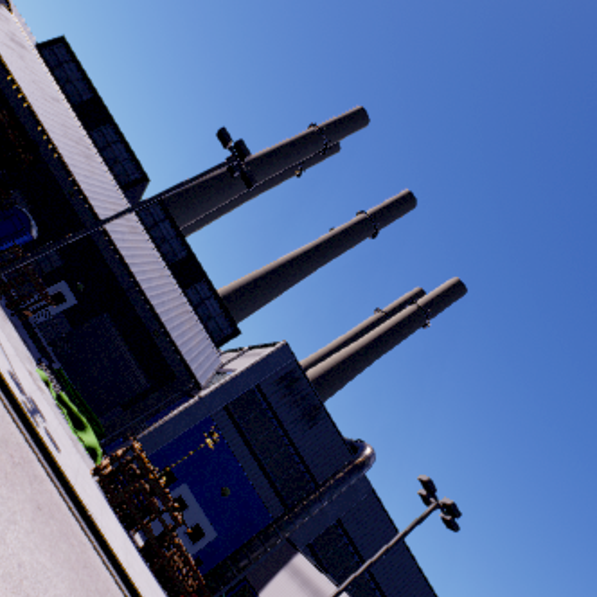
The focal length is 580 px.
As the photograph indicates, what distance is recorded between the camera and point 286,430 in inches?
1149

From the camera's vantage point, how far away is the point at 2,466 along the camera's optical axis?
417 inches

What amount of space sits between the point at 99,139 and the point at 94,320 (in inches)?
493

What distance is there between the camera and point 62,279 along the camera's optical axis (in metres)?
33.6

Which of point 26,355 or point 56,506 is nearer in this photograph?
point 56,506

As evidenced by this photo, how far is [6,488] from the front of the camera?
9983mm

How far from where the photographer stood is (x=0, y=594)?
23.2 feet

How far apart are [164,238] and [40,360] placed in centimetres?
1372

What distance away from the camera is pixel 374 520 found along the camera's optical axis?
30.1 m

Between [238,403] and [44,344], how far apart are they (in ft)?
34.5

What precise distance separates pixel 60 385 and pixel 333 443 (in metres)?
13.4

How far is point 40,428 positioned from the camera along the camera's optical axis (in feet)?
49.2

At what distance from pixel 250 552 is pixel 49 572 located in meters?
18.8

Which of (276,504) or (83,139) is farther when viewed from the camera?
(83,139)

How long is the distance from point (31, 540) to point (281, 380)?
20.1 m

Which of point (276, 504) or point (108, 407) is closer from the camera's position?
point (276, 504)

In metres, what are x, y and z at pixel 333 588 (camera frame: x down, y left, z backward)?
(11.08, -1.39, -22.38)

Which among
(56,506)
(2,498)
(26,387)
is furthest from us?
(26,387)

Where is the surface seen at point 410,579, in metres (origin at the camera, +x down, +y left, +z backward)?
(14.67, -5.93, -30.37)

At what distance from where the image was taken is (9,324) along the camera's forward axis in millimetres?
24479

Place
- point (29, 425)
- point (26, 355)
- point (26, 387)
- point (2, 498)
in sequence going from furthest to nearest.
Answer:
point (26, 355) > point (26, 387) > point (29, 425) > point (2, 498)

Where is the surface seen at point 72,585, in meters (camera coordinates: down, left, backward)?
(4.96, 3.89, -10.39)

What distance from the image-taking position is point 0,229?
27750mm
